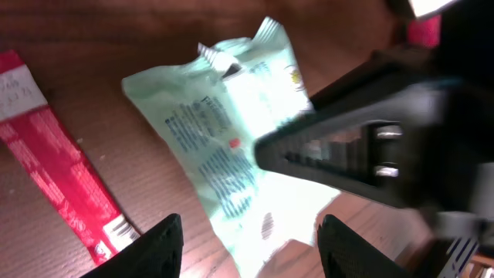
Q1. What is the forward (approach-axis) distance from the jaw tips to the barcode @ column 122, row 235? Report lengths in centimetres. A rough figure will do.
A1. approximately 5 cm

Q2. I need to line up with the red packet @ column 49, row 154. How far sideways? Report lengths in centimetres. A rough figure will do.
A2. left: 12 cm

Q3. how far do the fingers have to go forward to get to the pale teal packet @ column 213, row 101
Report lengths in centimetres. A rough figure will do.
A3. approximately 4 cm

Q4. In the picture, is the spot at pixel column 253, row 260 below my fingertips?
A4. yes

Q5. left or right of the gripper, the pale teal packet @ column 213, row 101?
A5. left

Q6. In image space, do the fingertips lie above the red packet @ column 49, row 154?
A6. no

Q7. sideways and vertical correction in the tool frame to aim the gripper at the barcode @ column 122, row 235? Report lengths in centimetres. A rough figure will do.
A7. left: 8 cm / down: 6 cm

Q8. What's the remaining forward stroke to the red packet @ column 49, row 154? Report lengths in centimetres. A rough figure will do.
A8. approximately 6 cm

